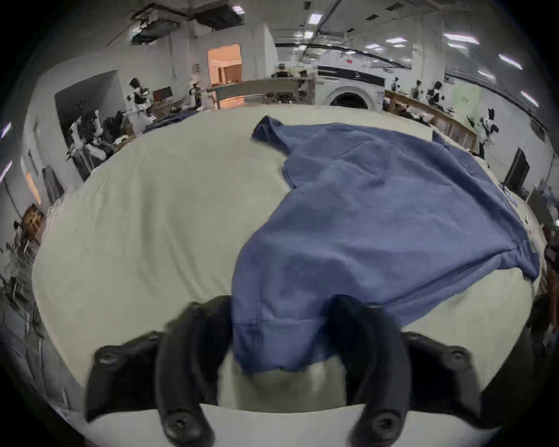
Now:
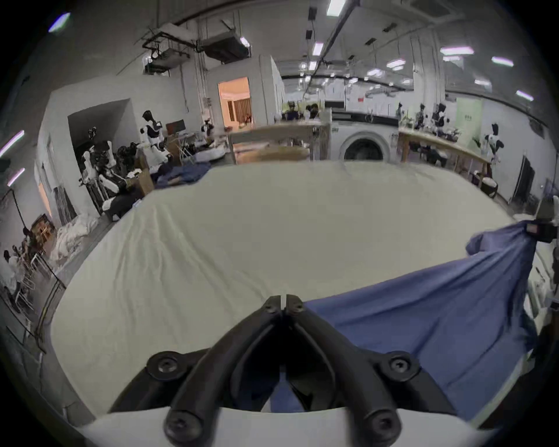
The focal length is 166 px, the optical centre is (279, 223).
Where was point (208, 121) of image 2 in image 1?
[196, 85]
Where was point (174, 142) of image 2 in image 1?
[161, 107]
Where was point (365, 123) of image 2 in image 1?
[351, 79]
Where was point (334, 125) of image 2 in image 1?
[320, 78]
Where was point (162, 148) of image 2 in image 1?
[148, 114]
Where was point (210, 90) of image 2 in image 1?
[199, 56]
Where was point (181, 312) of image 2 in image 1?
[149, 181]
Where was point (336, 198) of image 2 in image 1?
[310, 117]
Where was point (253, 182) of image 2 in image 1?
[234, 114]
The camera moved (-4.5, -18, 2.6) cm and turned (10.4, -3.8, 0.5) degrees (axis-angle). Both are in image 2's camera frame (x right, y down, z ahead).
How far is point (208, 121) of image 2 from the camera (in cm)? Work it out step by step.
Match in image 1: (196, 85)
Lens distortion: too large to triangulate
Depth by eye ≈ 291.3 cm
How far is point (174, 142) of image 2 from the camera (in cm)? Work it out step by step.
Match in image 1: (161, 107)
Lens distortion: too large to triangulate
Depth by eye ≈ 329.9 cm
